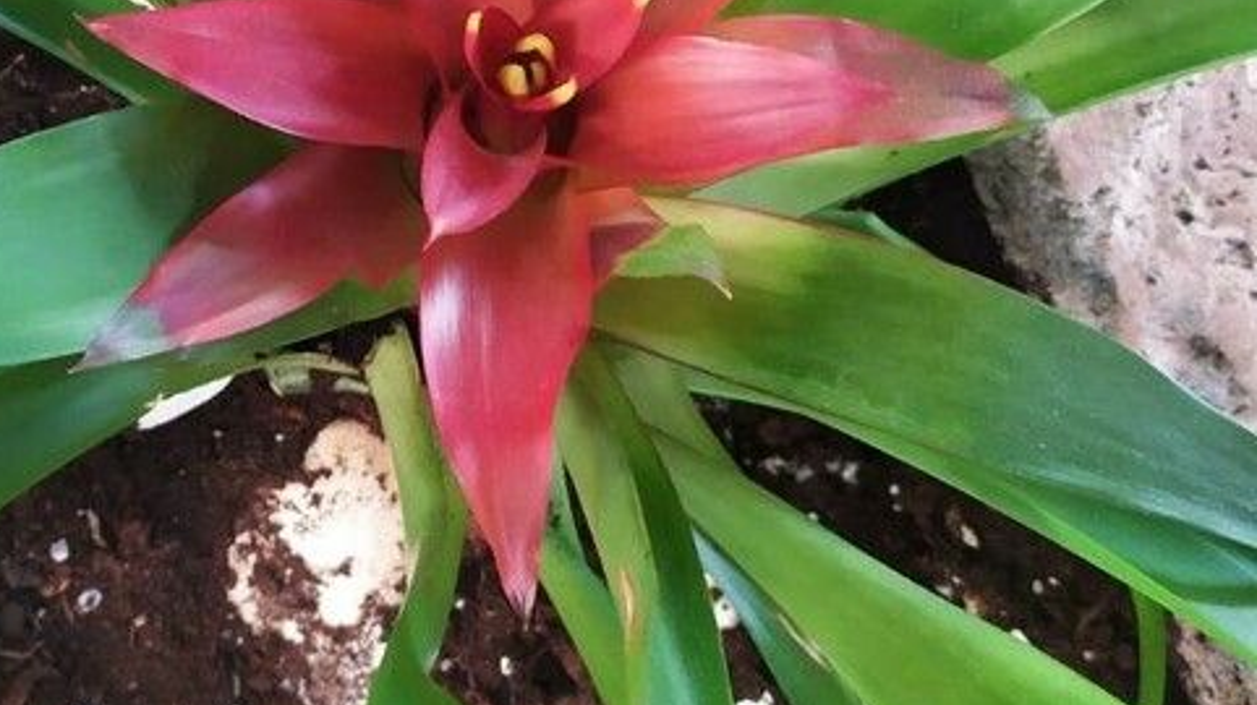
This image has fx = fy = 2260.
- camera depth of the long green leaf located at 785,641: 50.7cm
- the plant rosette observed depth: 40.8cm
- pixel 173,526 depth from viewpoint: 56.1cm
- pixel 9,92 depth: 57.2cm
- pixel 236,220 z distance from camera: 41.0cm
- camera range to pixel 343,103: 40.7cm
